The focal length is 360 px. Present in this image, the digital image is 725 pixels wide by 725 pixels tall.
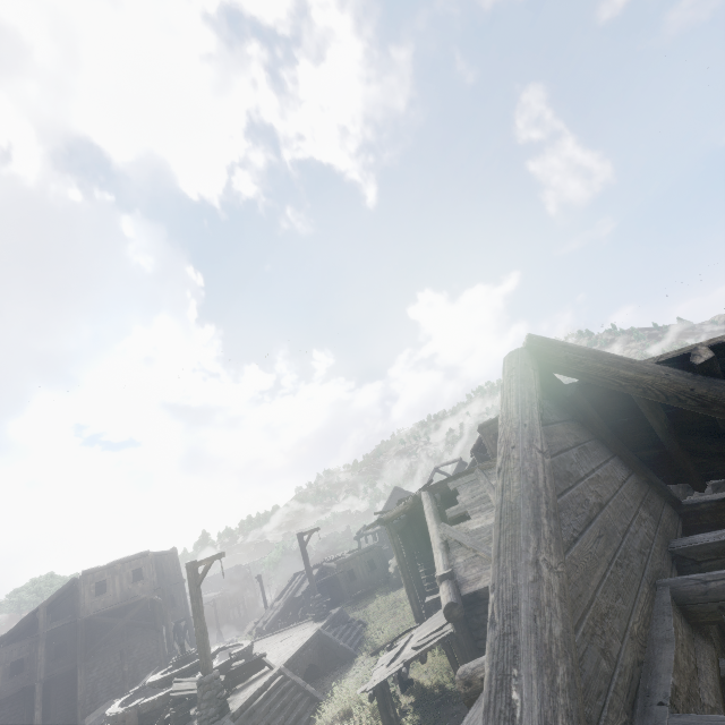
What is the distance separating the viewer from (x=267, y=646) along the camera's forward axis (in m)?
19.5

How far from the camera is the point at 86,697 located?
2514 cm

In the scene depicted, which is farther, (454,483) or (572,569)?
(454,483)

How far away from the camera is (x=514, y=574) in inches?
86.7

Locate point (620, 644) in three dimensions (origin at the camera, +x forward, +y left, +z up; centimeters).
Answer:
(279, -198, -217)

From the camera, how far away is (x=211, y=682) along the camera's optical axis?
12.0 m

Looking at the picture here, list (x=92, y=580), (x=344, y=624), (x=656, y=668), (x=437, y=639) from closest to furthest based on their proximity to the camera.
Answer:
(x=656, y=668), (x=437, y=639), (x=344, y=624), (x=92, y=580)

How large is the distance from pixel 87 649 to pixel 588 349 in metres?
38.0

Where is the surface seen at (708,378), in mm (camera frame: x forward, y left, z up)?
(4398, -4199, -199)

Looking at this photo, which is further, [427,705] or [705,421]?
[427,705]

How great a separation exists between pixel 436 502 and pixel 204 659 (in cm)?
1019

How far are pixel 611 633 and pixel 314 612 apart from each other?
22390 millimetres

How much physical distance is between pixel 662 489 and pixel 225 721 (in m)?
13.6

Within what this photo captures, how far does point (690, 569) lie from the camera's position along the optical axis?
4.87m

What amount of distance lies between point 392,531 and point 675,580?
1333 centimetres

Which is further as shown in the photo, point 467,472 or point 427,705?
point 467,472

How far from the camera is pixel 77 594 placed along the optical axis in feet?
90.8

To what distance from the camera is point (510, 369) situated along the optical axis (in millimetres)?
4551

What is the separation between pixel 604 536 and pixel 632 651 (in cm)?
109

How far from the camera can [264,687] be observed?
13125 millimetres

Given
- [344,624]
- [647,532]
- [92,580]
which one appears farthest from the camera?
[92,580]

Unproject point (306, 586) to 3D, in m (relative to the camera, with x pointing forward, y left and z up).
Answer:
(32.91, 5.09, -20.31)

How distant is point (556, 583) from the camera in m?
2.15
